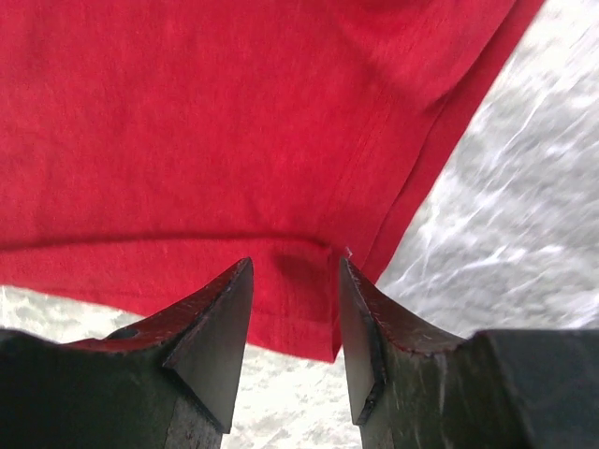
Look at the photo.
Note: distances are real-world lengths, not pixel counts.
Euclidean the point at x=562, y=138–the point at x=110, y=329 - 24cm
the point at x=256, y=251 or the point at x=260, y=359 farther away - The point at x=260, y=359
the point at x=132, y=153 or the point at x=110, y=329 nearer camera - The point at x=132, y=153
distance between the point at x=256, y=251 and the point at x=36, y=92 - 11cm
